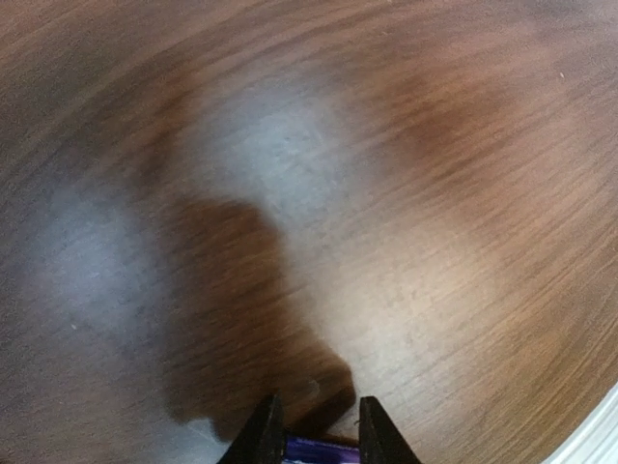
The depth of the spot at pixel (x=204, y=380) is 9.0 cm.
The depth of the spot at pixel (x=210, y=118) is 8.5 cm.
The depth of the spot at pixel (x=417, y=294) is 10.1 cm.
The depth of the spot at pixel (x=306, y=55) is 8.8 cm.
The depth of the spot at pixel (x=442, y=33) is 9.7 cm.
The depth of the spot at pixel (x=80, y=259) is 8.0 cm.
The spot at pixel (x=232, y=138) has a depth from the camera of 8.6 cm.
